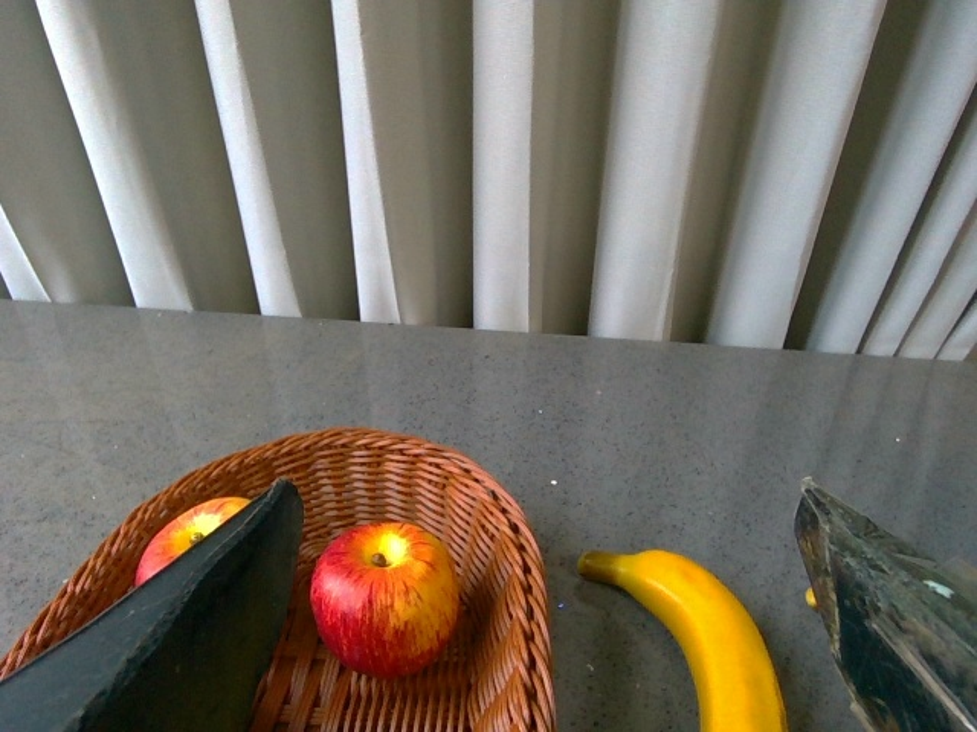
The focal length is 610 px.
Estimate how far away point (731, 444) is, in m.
0.519
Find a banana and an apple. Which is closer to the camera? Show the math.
Banana: at (710, 624), depth ≈ 32.7 cm
Apple: at (385, 601), depth ≈ 28.0 cm
Comparison: 28.0 < 32.7
Answer: apple
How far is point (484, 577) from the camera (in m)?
0.344
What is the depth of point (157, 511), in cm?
35.0
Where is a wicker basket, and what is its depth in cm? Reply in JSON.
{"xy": [357, 476], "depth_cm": 40.4}
